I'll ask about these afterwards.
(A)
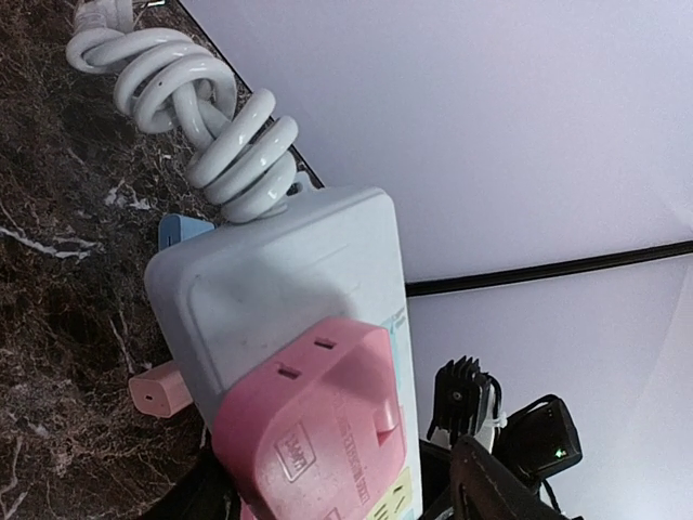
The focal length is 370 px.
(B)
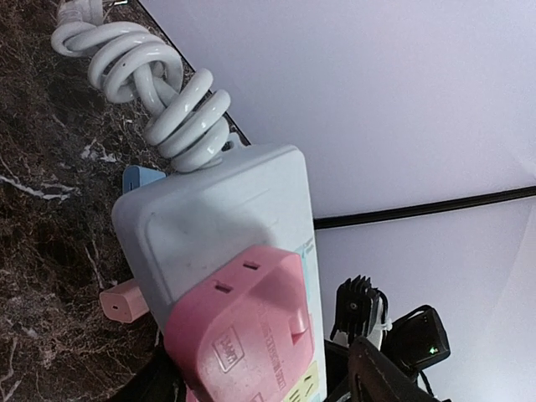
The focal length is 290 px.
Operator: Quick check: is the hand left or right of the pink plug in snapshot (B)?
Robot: right
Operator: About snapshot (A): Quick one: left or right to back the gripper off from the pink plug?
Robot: right
